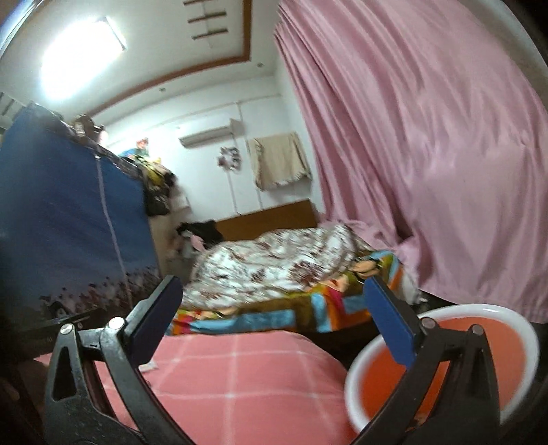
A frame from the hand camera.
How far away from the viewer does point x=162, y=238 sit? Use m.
~2.26 meters
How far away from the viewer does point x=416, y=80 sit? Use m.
~0.50 meters
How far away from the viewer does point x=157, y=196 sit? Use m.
~2.09 meters
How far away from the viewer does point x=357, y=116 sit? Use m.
~1.21 meters
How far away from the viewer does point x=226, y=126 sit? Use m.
~2.77 meters
